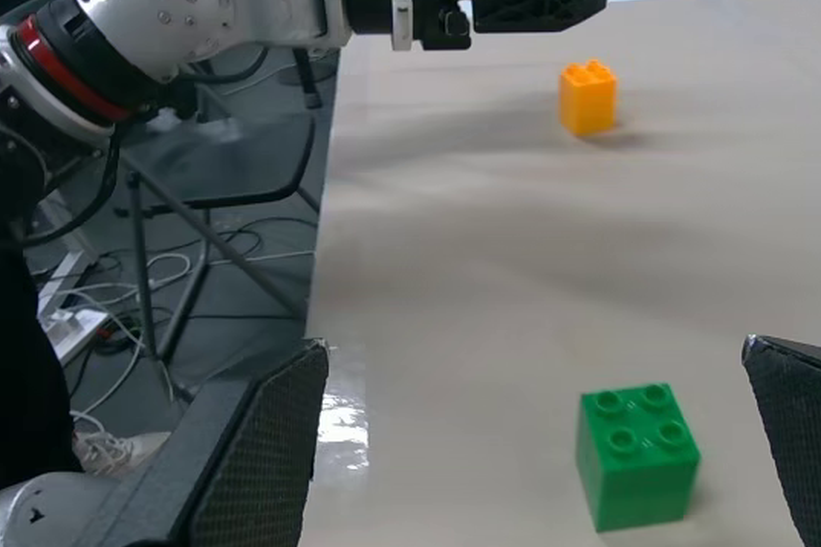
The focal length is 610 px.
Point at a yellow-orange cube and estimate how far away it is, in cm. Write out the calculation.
Location: (587, 87)
Edge pixels: (588, 61), (588, 133)
Size in the image = 133 − 61 = 72 px
Real size ≈ 5.0 cm
Distance from the camera = focal length × real size ÷ size in the image = 610 × 5.0 ÷ 72 = 42.4 cm
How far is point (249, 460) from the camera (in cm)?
6.8
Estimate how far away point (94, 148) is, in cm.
32.1
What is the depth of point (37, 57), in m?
0.286
